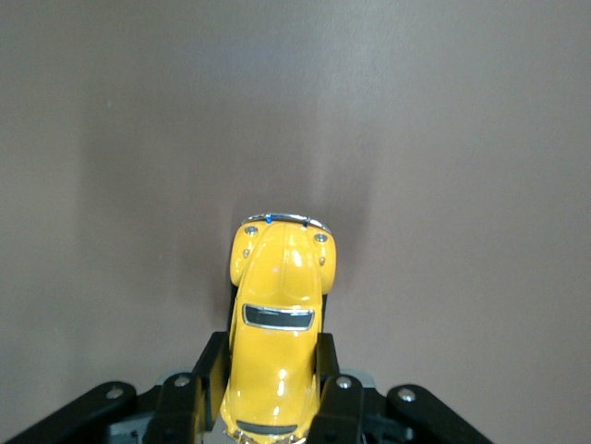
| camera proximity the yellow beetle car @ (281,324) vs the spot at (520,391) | The yellow beetle car @ (281,324). |
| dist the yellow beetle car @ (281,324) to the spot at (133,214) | 8.6 centimeters. |
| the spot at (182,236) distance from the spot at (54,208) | 5.8 centimeters. |
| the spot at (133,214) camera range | 16.4 centimeters. |
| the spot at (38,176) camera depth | 15.9 centimeters. |
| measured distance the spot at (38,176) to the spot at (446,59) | 19.6 centimeters. |
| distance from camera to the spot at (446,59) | 16.8 centimeters. |
